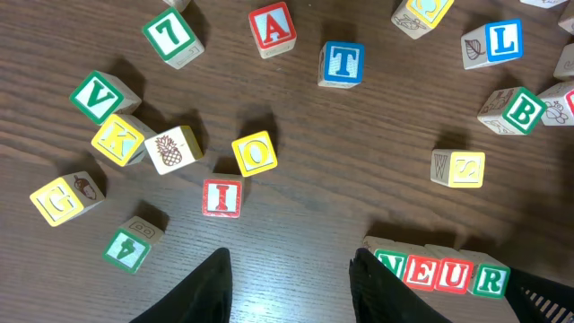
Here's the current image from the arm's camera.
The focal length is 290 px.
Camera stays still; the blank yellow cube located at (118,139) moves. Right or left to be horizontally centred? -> right
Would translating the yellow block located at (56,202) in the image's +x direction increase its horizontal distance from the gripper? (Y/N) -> N.
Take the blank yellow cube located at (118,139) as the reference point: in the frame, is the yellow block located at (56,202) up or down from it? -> down
